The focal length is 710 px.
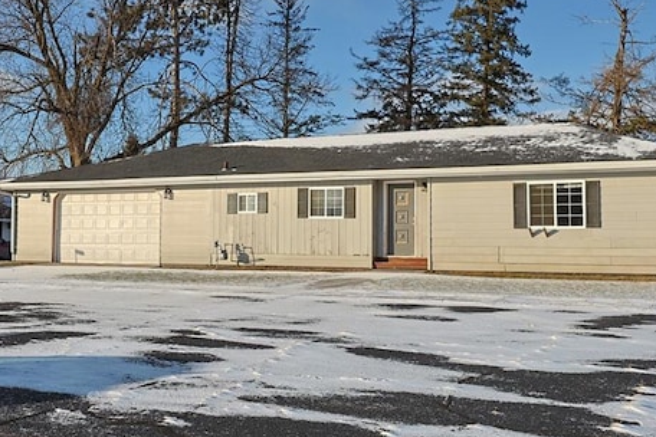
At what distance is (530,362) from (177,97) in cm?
2748

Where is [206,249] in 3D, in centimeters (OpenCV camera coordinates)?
(-318, 81, 1909)

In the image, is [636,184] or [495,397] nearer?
[495,397]

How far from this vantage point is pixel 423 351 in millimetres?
7290

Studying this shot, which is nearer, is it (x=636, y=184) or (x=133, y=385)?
(x=133, y=385)

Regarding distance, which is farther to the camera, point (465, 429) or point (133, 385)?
point (133, 385)

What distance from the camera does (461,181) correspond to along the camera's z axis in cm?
1609

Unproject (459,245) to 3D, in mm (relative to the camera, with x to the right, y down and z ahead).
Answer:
(3007, 609, 16168)

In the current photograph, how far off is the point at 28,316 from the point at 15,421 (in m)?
5.77

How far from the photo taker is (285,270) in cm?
1770

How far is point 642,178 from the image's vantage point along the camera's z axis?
14362 mm

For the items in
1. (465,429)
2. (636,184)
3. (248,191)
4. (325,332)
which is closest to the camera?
(465,429)

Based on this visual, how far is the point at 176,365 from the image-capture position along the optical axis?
6.68 metres

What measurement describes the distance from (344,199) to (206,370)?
36.6 feet

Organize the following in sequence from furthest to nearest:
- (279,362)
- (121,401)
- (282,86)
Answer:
1. (282,86)
2. (279,362)
3. (121,401)

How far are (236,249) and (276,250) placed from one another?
121cm

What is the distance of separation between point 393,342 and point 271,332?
1.57 metres

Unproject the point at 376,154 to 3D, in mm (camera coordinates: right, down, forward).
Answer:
(1239, -1641, 18227)

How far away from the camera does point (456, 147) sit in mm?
17936

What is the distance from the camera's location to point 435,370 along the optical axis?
6.37 meters

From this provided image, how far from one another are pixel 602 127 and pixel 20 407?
1136 inches

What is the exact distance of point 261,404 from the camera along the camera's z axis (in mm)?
5285

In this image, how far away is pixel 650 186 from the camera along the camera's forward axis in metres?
14.3
